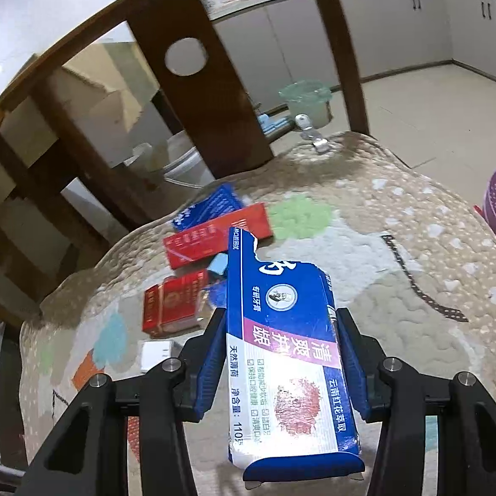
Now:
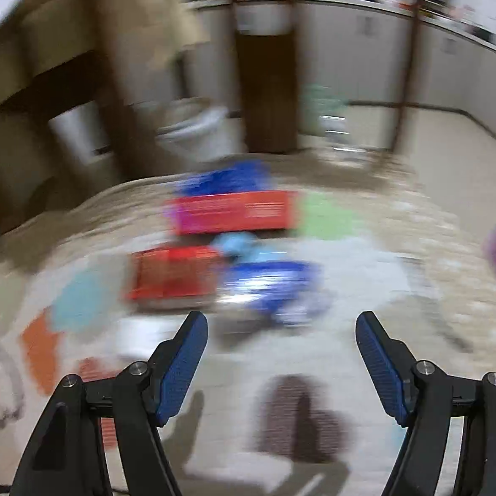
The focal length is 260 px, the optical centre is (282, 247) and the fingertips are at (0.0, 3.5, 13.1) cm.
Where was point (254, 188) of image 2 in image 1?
[237, 207]
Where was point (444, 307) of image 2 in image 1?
[431, 277]
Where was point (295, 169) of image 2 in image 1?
[271, 178]
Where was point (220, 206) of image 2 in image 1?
[207, 232]
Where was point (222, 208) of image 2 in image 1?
[208, 234]
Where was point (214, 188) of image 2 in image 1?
[202, 217]
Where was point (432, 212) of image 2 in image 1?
[409, 180]
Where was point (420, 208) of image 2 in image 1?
[397, 180]
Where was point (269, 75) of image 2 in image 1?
[205, 107]
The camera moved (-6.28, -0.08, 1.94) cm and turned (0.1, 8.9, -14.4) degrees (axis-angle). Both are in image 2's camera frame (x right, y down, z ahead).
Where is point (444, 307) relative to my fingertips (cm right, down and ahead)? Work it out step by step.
In image 1: (431, 277)
Lens distortion: too large to triangulate
Estimated depth ≈ 21.6 cm
Right of the camera ≈ 16.0 cm
Down from the camera ≈ 5.9 cm
Offset = (right, down, depth) - fingertips = (16.0, 5.9, 21.6) - (0.0, 3.5, 13.1) = (16.0, 2.4, 8.5) cm
Between the fingers? no
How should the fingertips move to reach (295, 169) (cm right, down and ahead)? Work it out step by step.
In image 1: (271, 178)
Lens distortion: small
Corrected for the turn = (271, 178) rotated by (-0.1, -8.9, 14.4) degrees = (248, 172)
Disparity in x = 248 - 295 = -47 px
Pixels from centre = 248 - 282 = -34 px
Depth = (focal length · move right - pixels from centre · move ahead) / disparity = (260 · (-6.28) - (-34) · 1.94) / (-47) = (-1632.8 - (-65.96)) / (-47) = -1566.84 / (-47) = 33.3 cm
Right of the camera ≈ 1.6 cm
Down from the camera ≈ -10.3 cm
Offset = (right, down, depth) - fingertips = (1.6, -10.3, 33.3) - (0.0, 3.5, 13.1) = (1.6, -13.8, 20.2) cm
Between the fingers? no
